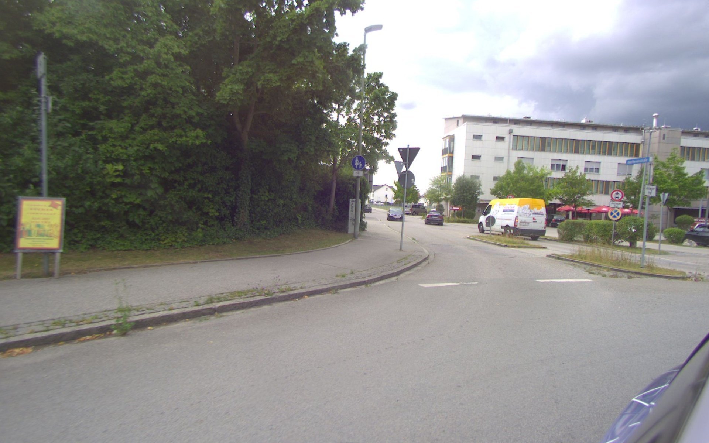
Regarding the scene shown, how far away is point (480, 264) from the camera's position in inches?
404

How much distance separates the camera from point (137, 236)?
8405mm

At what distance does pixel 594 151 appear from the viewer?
5406 centimetres

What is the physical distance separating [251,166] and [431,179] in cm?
4615

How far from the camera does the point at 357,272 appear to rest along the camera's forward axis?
7.56m

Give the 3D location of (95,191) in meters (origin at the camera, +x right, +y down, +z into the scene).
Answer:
(-5.33, -0.51, 7.68)

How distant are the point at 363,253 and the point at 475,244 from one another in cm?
821

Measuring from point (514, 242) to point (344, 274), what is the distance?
12.2 meters

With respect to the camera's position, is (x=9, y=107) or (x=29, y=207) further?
(x=9, y=107)

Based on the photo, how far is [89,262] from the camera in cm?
676

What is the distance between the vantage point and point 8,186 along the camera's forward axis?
257 inches

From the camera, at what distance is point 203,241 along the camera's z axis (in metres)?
9.40

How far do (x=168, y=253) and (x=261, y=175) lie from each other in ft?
13.1

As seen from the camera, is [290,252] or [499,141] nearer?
[290,252]

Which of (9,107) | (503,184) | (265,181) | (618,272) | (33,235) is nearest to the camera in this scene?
(33,235)

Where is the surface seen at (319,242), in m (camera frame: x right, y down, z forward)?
(-1.04, 0.82, 12.39)

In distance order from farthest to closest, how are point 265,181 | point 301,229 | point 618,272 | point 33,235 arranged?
point 301,229
point 265,181
point 618,272
point 33,235

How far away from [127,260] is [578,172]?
60.5m

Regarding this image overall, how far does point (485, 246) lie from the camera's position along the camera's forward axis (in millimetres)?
16106

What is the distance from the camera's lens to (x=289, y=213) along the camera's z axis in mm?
14245

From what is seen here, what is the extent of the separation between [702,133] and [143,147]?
7706 cm

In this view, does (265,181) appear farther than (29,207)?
Yes

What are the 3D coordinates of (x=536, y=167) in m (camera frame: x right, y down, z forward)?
(23.69, -6.07, 46.53)
